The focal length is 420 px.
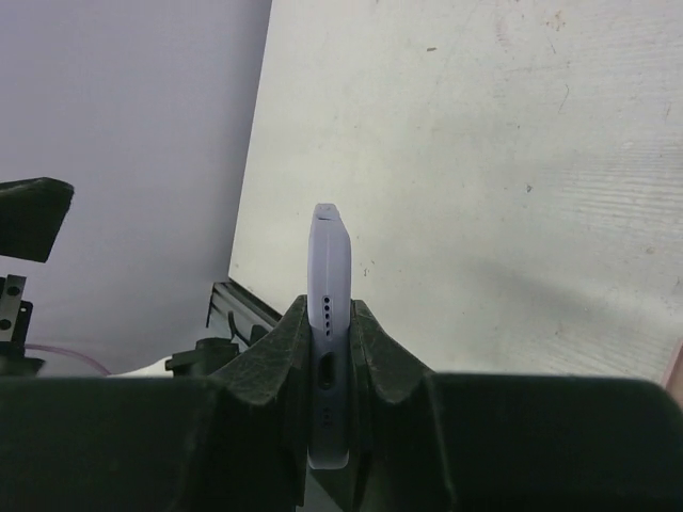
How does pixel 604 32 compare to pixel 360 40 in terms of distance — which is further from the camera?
pixel 360 40

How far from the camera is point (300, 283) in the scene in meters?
0.571

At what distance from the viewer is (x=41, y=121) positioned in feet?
1.950

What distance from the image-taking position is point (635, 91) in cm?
26.8

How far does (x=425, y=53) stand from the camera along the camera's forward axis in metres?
0.416

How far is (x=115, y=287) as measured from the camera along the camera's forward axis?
70.5 cm

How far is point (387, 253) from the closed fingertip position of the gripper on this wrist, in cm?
29.6

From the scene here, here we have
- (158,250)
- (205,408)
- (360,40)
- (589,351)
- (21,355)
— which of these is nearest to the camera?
(205,408)

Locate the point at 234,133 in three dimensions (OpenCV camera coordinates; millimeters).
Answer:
(-191, -220, 764)

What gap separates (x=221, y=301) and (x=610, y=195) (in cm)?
65.0

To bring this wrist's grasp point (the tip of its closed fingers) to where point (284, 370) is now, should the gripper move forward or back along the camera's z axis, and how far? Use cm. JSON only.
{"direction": "back", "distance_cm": 6.7}

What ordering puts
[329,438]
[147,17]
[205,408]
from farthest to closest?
[147,17] > [329,438] > [205,408]

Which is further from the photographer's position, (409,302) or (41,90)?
(41,90)

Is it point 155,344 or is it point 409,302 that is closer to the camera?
point 409,302

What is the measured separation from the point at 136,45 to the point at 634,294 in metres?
0.718

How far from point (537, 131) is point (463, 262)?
0.119m

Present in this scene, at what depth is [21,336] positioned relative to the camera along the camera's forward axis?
0.236 metres

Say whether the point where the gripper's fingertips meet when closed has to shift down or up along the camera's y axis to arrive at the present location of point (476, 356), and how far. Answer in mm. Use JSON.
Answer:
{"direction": "down", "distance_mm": 66}

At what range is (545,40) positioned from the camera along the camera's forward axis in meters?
0.318

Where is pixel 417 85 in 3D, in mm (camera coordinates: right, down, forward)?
(79, -170, 421)

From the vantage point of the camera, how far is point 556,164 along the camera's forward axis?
1.002ft

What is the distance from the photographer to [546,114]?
314 millimetres

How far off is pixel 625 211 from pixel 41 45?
0.722 m

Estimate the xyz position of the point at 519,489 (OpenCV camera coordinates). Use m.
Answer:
(0.013, 0.016, 0.029)

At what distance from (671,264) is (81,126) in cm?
72.4

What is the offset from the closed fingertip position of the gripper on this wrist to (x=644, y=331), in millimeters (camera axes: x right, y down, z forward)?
(190, 28, 106)

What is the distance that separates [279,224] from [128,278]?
11.69 inches
